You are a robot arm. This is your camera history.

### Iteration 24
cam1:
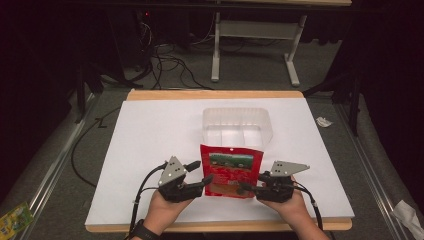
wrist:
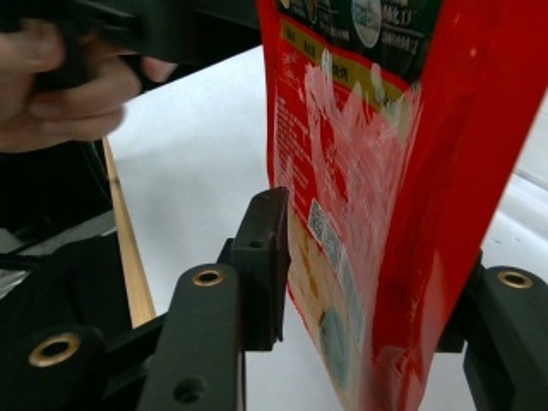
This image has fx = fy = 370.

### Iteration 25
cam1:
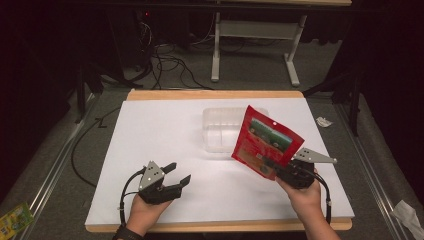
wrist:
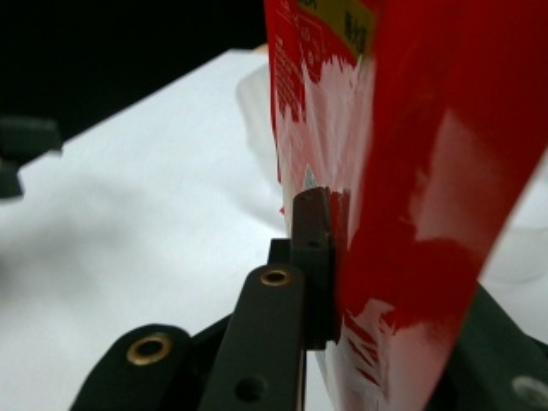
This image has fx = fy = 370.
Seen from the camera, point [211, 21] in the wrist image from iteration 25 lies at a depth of 1.206 metres.
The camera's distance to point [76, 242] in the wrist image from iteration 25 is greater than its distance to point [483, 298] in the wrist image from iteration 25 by 0.279 metres.
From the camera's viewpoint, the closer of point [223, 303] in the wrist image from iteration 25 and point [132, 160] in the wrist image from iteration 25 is point [223, 303] in the wrist image from iteration 25.
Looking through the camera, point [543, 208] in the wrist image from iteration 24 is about 0.195 metres away.
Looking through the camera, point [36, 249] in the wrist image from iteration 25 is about 0.355 metres away.
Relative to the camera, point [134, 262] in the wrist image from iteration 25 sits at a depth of 0.304 metres.
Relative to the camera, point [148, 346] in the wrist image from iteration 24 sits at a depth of 0.072 metres.
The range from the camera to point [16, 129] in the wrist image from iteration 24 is 0.220 metres.
